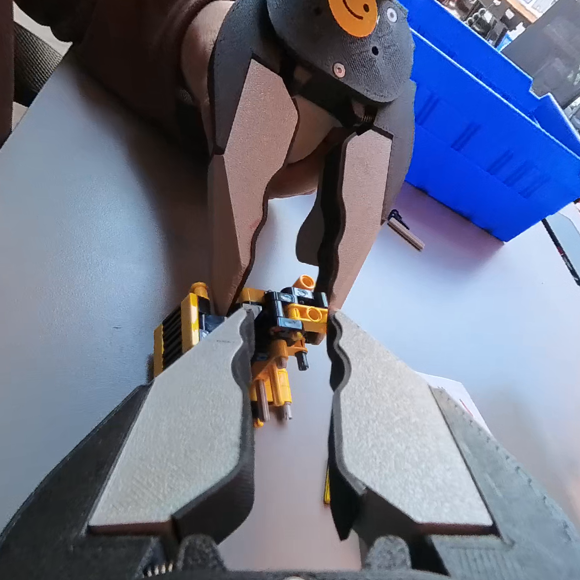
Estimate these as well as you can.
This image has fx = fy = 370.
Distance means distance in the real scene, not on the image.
The estimated distance from the spot at pixel [52, 385] to the spot at pixel [512, 49] is 193.6 cm.
The estimated distance from the spot at pixel [46, 22] to the spot at pixel [151, 214] is 17.1 cm.
The estimated distance from the spot at pixel [513, 271] to the spot at pixel [418, 28] is 29.7 cm.
The photo places the spot at pixel [151, 214] at a depth of 22.3 cm.
